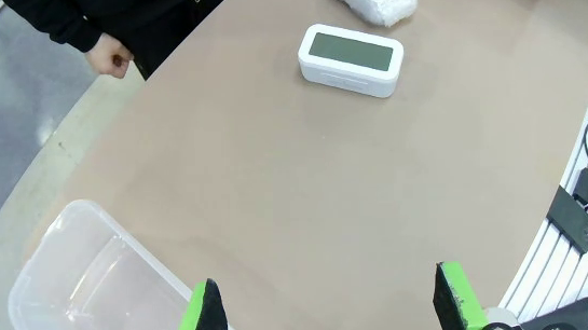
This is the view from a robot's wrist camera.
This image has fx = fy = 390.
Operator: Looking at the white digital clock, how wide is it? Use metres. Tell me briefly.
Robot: Approximately 0.080 meters.
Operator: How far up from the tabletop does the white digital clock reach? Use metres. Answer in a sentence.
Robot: It's 0.046 meters tall.
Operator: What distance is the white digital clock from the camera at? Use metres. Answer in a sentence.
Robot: It's roughly 0.496 meters from the lens.
